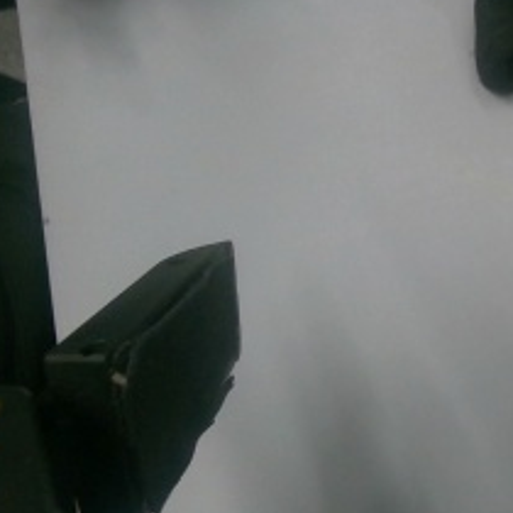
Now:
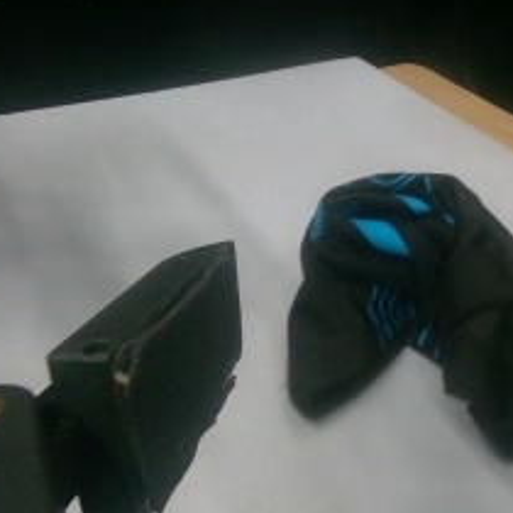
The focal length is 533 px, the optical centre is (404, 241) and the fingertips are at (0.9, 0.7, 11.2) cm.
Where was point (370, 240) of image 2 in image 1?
out of view
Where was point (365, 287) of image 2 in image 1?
out of view
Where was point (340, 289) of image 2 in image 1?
out of view
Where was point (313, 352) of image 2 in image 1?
[504, 24]
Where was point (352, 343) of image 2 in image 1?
out of view
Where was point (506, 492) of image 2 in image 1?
out of view
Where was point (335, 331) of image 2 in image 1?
out of view
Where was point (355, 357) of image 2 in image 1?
out of view
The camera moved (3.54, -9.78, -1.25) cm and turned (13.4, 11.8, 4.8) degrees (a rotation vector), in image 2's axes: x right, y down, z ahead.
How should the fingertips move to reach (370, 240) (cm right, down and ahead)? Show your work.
In image 1: out of view, so can't triangulate
Estimated depth ≈ 26.4 cm
Right of the camera = (x - centre x) · depth / focal length = (370 - 404) · 26.4 / 533 = -1.7 cm
Down from the camera = (y - centre y) · depth / focal length = (240 - 241) · 26.4 / 533 = 0.0 cm
Offset = (right, down, depth) - fingertips = (-1.7, 0.0, 26.4) - (0.9, 0.7, 11.2) = (-2.6, -0.7, 15.2) cm
Between the fingers? no
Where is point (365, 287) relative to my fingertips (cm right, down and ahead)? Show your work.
In image 1: out of view, so can't triangulate
Estimated depth ≈ 28.3 cm
Right of the camera = (x - centre x) · depth / focal length = (365 - 404) · 28.3 / 533 = -2.1 cm
Down from the camera = (y - centre y) · depth / focal length = (287 - 241) · 28.3 / 533 = 2.4 cm
Offset = (right, down, depth) - fingertips = (-2.1, 2.4, 28.3) - (0.9, 0.7, 11.2) = (-3.0, 1.7, 17.1) cm
Between the fingers? no
